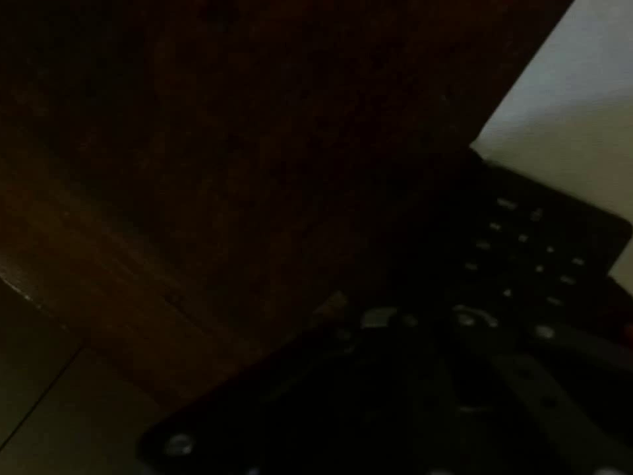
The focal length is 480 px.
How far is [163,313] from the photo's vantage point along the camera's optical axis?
8.17 inches

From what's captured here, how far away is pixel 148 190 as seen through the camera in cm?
18.7

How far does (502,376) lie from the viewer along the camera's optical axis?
0.314 ft

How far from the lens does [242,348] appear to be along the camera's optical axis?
0.698 feet

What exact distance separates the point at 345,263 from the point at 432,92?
7.3 cm

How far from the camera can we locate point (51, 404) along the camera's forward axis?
2.266ft

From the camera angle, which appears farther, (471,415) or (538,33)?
(538,33)

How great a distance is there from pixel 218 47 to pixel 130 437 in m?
0.734

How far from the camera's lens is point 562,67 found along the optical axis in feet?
0.534

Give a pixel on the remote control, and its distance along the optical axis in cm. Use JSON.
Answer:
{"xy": [534, 245], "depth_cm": 16.9}

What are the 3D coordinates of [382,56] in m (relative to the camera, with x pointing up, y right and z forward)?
(0.062, 0.023, 0.164)

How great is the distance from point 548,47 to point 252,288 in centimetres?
14.0

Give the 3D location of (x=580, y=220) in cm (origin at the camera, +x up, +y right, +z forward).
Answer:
(0.6, 9.1, 16.6)

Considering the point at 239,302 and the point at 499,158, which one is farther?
the point at 239,302

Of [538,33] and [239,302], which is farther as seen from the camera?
[239,302]

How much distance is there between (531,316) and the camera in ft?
0.561

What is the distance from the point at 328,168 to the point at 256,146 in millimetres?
28

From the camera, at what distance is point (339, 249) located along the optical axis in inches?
7.58
